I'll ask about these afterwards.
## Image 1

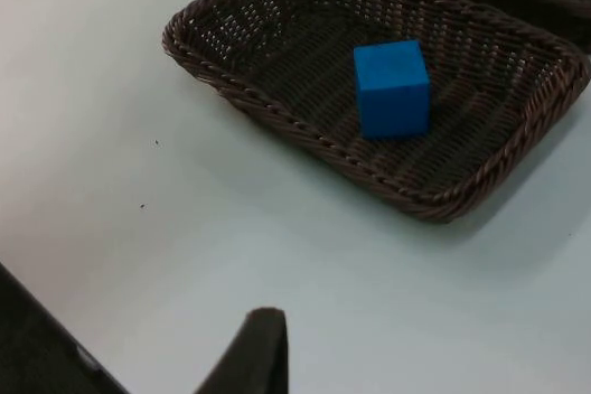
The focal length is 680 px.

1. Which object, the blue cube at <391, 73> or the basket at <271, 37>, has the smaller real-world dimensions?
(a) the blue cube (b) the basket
a
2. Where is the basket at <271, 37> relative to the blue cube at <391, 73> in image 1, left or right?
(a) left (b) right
a
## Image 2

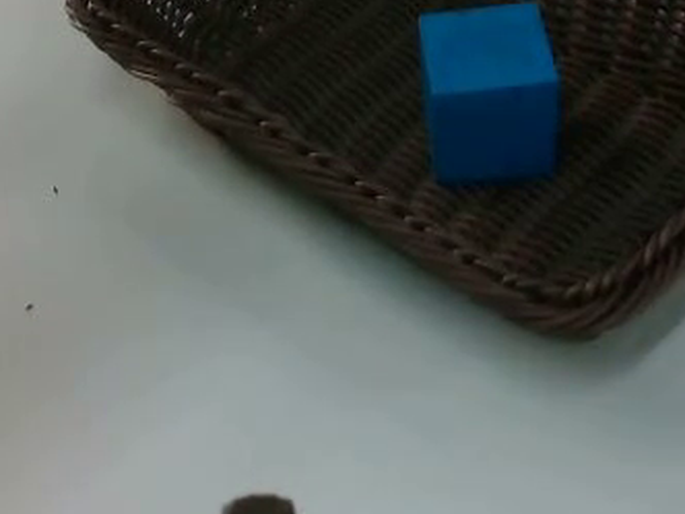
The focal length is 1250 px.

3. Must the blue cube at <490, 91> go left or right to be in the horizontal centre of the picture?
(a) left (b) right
a
